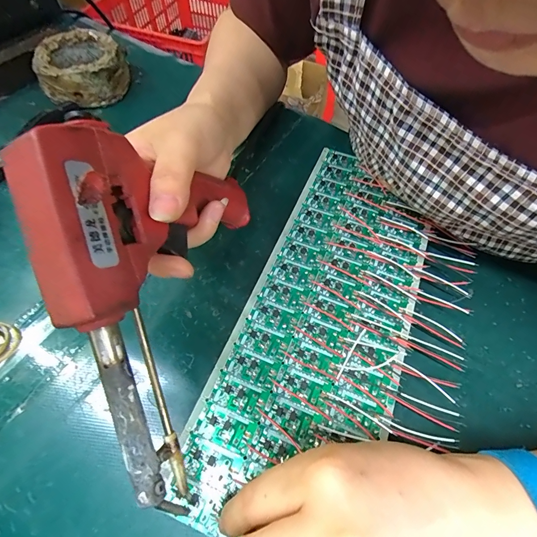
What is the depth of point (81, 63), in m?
0.34
